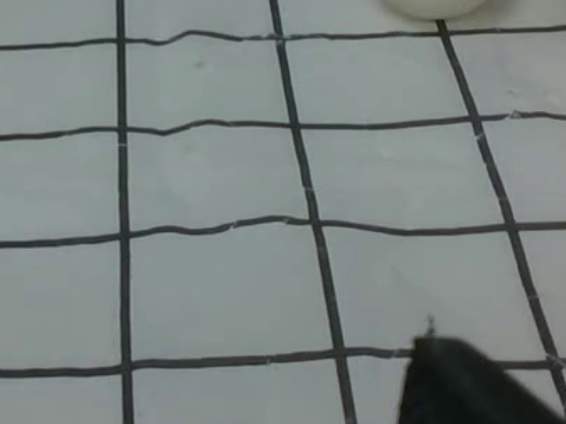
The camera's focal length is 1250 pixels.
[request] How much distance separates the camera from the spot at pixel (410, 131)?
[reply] Roughly 34.3 cm.
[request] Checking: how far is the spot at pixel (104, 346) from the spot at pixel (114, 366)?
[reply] Roughly 0.6 cm.
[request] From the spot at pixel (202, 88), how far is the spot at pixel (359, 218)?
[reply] Roughly 6.2 cm.
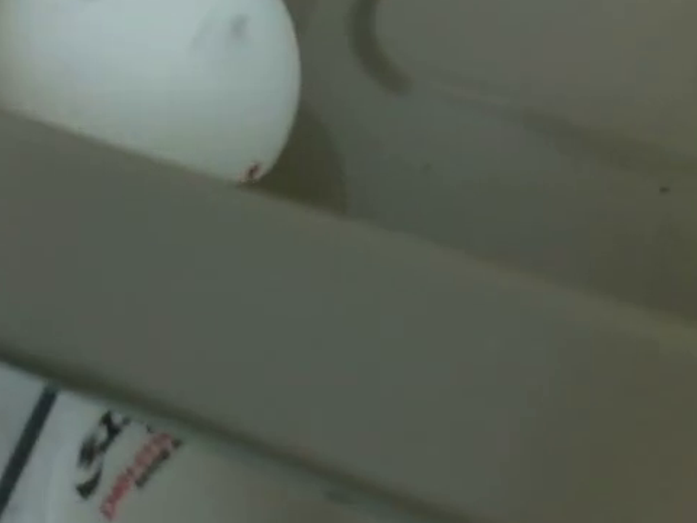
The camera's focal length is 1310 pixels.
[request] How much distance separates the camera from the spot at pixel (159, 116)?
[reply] Roughly 14.3 cm.
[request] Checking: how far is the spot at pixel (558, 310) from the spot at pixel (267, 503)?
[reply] Roughly 9.3 cm.
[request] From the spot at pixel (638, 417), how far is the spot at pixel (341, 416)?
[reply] Roughly 1.4 cm.
